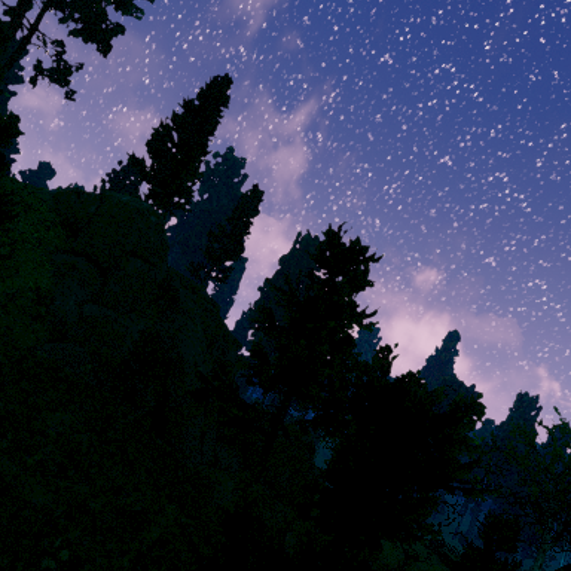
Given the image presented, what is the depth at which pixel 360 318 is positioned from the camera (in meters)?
16.5

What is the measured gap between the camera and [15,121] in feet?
41.5

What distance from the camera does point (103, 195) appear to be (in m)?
29.8

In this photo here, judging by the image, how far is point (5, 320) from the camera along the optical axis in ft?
72.2

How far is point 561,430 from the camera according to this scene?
3774 cm

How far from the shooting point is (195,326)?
30.4m

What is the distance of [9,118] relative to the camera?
12.6m
